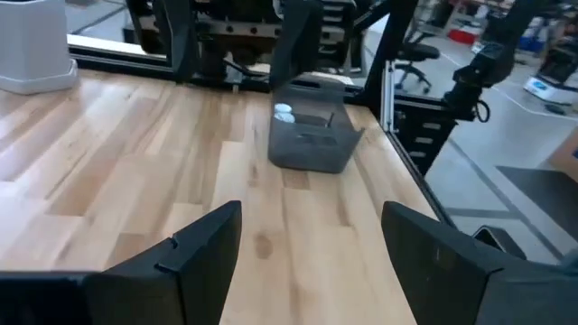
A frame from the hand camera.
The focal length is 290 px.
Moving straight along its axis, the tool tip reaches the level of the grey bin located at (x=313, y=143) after 31.0 cm.
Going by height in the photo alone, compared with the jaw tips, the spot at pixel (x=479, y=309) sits lower.
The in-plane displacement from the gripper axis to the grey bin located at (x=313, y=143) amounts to 2.1 cm right and 5.9 cm down.
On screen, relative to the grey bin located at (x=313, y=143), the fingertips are lower.
